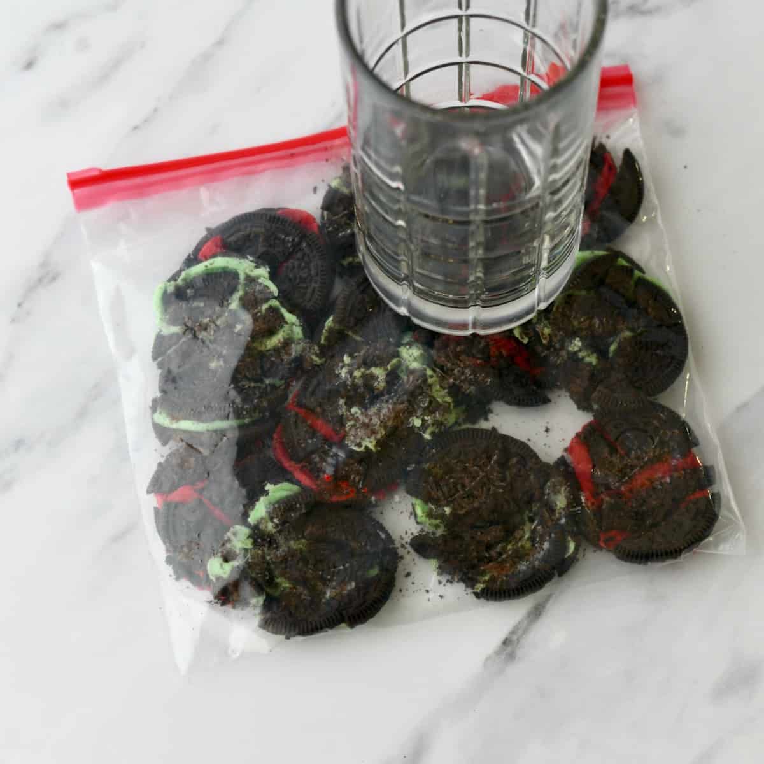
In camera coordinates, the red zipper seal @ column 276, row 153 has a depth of 56 cm.
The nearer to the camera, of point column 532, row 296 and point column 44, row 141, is point column 532, row 296.
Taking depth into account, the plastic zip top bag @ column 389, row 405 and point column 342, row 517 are 4 cm apart.
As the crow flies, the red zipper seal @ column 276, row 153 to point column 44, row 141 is 9 cm.
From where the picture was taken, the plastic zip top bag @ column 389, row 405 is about 52 cm away.
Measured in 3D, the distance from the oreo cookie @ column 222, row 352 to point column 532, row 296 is 9 cm.
